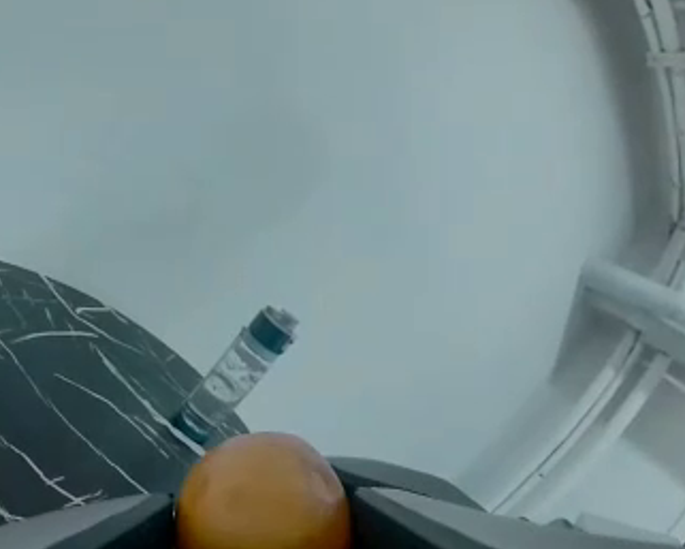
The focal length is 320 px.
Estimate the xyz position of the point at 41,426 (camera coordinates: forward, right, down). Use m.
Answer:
(0.232, -0.330, 0.161)

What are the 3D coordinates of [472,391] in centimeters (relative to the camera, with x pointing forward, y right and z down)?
(128.4, 55.7, 46.9)

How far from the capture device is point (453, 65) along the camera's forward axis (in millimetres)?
910

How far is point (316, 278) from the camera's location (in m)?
0.852

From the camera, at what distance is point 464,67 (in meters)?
0.928

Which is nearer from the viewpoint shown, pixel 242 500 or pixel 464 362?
pixel 242 500

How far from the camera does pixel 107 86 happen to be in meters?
0.534

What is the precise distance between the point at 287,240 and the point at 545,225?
1064 mm

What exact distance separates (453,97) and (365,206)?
44.6 centimetres

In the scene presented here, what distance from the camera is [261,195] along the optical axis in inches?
29.21

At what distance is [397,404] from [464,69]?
1.105 m

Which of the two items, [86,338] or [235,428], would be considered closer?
[86,338]

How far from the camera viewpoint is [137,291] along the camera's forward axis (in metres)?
0.643

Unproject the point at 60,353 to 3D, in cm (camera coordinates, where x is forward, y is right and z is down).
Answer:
(35.0, -41.2, 10.5)

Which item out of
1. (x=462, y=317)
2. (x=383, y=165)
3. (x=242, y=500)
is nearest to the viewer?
(x=242, y=500)

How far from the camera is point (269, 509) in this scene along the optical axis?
0.081 meters

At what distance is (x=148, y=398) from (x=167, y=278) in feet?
1.059

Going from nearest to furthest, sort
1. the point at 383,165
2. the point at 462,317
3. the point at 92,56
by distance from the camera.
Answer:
the point at 92,56, the point at 383,165, the point at 462,317

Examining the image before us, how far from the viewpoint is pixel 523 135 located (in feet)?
3.612

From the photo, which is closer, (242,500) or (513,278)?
(242,500)

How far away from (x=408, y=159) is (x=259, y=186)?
0.426 metres

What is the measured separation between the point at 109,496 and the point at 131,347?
33.8 centimetres

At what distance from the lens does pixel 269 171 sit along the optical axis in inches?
29.14
